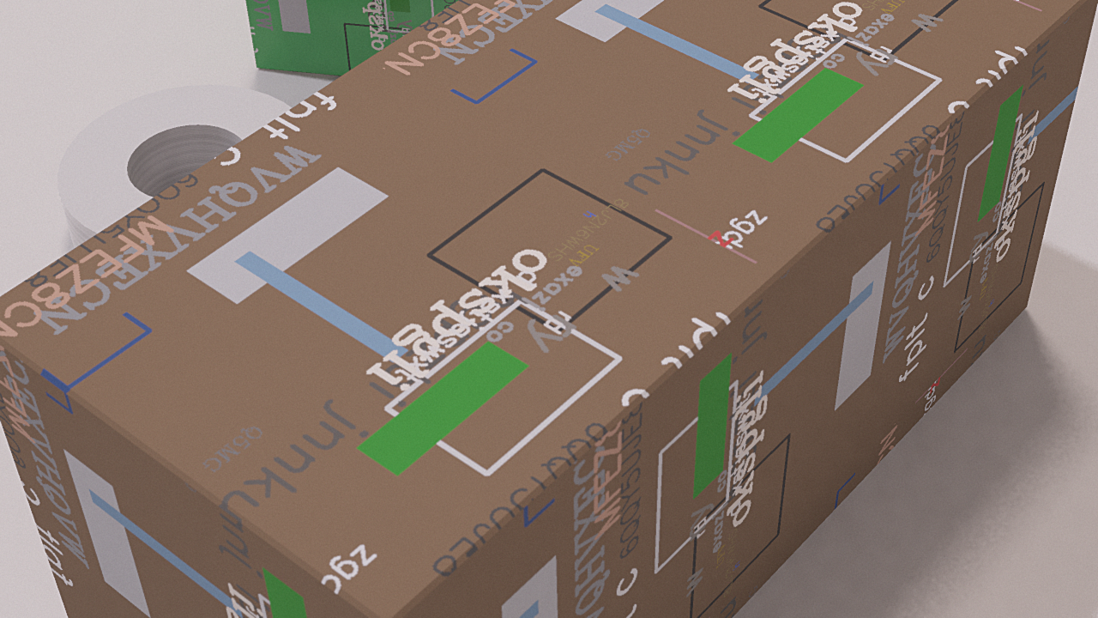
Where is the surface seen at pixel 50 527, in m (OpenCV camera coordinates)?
(-0.098, 0.043, 0.345)

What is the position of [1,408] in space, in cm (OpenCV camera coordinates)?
(-10.1, 1.8, 32.5)

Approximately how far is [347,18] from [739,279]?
22.9 centimetres

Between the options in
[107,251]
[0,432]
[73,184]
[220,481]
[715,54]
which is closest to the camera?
[220,481]

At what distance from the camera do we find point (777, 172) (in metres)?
0.34

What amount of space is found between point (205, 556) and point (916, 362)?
17.6cm

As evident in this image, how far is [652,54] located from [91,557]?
5.93 inches

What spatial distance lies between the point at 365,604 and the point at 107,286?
0.288ft

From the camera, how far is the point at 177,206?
0.33 meters

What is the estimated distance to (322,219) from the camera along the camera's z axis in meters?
0.33

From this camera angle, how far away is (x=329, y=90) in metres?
0.36

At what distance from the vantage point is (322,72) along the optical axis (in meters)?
0.52

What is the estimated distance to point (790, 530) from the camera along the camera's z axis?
0.38 m

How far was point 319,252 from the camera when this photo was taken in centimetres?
32.1

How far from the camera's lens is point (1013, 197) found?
0.40 m

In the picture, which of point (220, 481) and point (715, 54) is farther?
point (715, 54)

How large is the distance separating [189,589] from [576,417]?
0.254 feet

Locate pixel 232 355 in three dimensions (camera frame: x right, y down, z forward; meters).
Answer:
(-0.054, 0.008, 0.302)

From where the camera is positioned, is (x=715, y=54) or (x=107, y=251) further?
(x=715, y=54)

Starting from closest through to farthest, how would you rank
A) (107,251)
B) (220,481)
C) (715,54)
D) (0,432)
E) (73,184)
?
1. (220,481)
2. (107,251)
3. (715,54)
4. (0,432)
5. (73,184)

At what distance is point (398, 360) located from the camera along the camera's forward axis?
11.85 inches

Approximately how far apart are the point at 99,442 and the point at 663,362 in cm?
9.7

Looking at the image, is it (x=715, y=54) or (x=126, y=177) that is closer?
(x=715, y=54)
